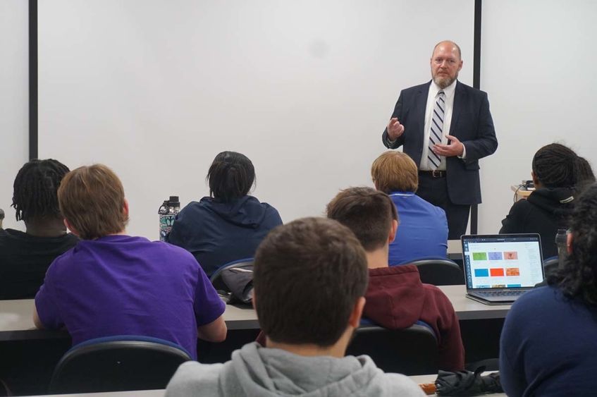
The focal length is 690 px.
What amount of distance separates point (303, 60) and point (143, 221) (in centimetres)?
173

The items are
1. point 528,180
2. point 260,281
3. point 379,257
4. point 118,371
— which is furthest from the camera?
point 528,180

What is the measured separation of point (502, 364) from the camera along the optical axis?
1551 millimetres

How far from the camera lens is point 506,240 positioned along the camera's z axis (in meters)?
2.81

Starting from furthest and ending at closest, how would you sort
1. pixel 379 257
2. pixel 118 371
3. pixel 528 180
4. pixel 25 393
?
1. pixel 528 180
2. pixel 25 393
3. pixel 379 257
4. pixel 118 371

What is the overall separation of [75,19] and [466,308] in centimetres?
368

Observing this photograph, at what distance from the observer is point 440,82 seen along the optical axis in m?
4.71

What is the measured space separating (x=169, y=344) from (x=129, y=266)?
0.35m

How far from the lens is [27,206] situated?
2547 mm

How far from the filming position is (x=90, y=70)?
5012 millimetres

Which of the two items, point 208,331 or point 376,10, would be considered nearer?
point 208,331

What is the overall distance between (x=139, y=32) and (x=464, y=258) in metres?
3.30

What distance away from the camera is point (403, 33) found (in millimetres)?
5543

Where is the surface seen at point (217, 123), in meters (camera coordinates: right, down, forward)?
(-0.61, -0.57, 5.26)

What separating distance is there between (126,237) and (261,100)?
3.38 m

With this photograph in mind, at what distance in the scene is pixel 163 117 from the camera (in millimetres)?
5172

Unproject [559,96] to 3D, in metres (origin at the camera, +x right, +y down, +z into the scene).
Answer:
(2.27, -0.89, 6.03)

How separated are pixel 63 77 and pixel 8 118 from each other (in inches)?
19.0

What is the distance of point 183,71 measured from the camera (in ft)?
17.0

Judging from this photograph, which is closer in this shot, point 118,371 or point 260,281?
point 260,281

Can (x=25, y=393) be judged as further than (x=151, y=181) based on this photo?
No

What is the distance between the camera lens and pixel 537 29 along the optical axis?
5.89m

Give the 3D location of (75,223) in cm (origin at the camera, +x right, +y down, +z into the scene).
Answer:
(-68, 7, 211)
